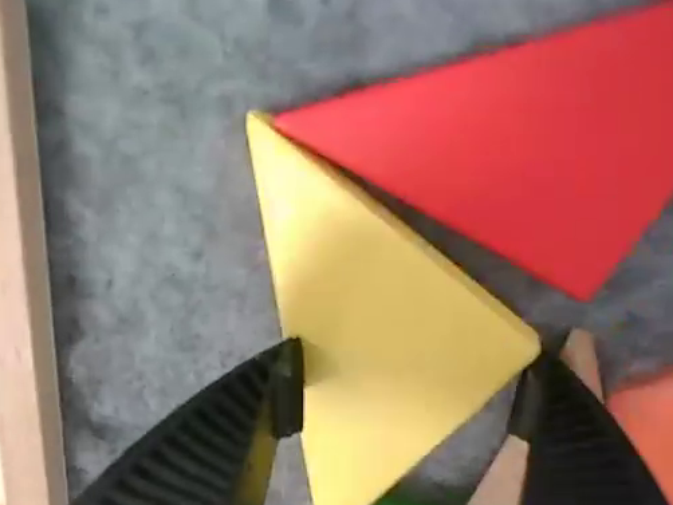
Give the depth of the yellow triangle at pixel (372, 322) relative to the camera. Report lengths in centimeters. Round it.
Depth: 12 cm.
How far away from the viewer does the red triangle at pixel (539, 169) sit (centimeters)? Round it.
It's roughly 11 cm from the lens.
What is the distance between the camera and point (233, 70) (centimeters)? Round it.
That's 11 cm.
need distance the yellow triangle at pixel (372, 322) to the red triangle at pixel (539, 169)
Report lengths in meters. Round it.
About 0.04 m.
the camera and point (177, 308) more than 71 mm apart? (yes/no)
yes
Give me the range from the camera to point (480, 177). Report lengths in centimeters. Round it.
Somewhere near 11 cm.
